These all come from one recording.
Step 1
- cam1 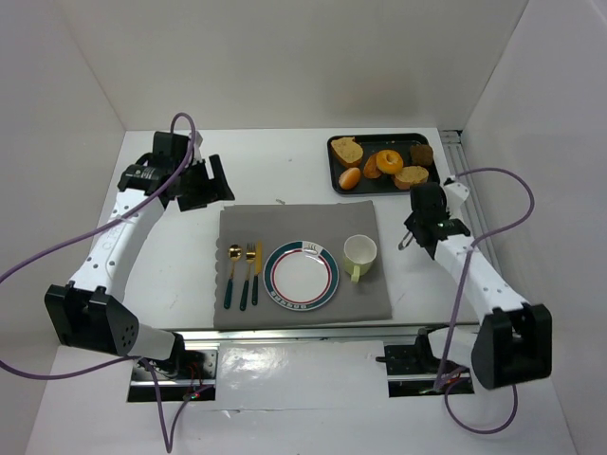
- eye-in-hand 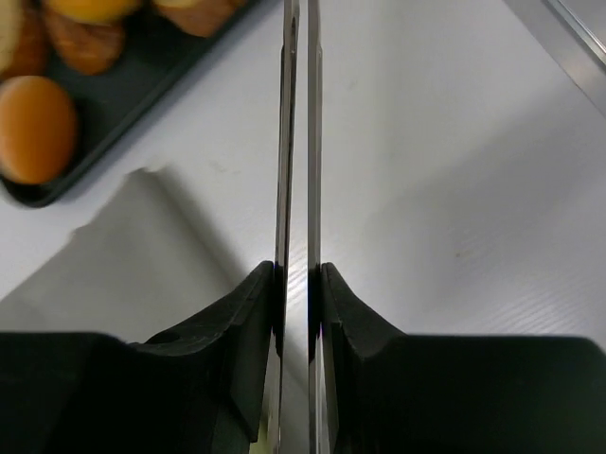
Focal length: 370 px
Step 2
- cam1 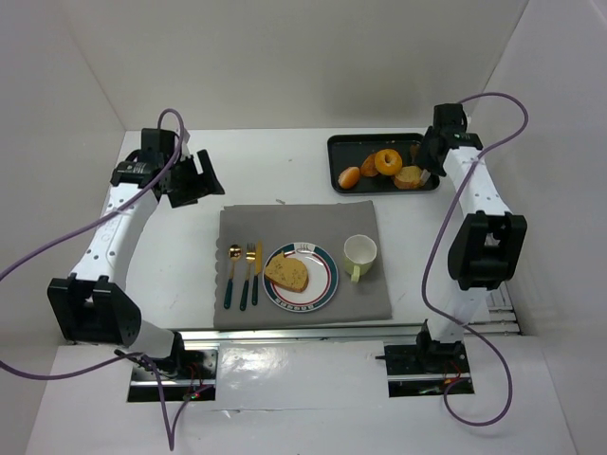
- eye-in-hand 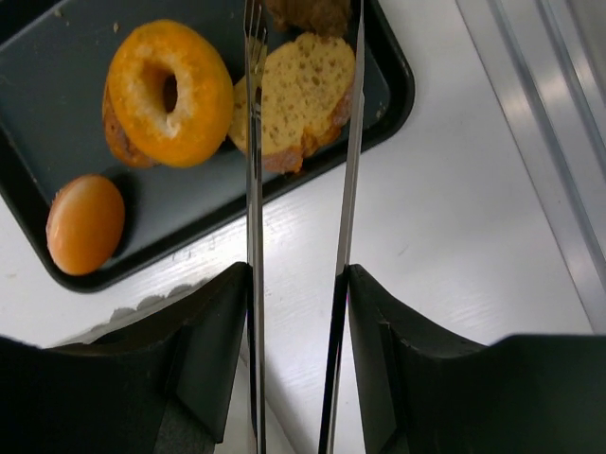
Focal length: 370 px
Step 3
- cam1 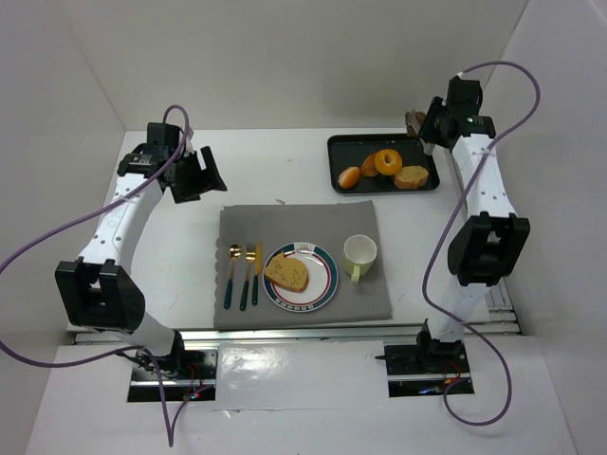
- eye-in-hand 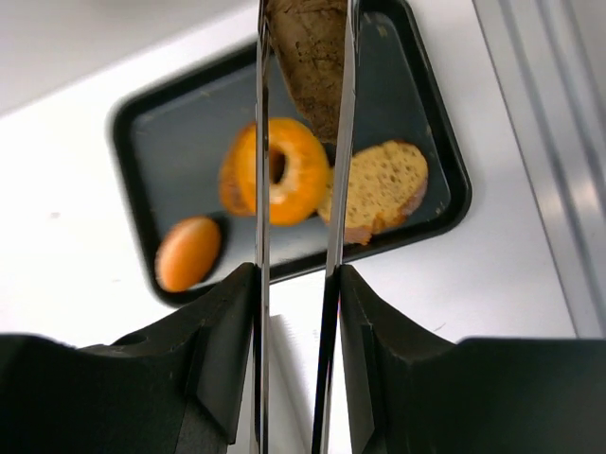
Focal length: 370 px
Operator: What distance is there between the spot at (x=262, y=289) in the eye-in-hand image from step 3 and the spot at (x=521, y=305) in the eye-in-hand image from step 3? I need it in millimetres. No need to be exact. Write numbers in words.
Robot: Two hundred ninety-four millimetres.
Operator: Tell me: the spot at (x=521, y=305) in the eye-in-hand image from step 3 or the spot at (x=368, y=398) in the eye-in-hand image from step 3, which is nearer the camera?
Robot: The spot at (x=368, y=398) in the eye-in-hand image from step 3.
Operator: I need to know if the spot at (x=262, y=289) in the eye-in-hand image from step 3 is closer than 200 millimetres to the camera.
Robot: Yes.
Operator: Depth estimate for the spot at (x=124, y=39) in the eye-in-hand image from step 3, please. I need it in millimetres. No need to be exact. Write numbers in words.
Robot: Four hundred nine millimetres.
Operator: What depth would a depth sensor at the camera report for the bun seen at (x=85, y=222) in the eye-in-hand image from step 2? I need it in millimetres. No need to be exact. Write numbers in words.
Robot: Two hundred eighty-nine millimetres.
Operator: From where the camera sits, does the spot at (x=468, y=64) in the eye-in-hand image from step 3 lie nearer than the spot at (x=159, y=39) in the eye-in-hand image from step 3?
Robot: Yes.
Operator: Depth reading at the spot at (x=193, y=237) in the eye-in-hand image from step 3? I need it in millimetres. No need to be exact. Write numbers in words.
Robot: Three hundred sixty-eight millimetres.
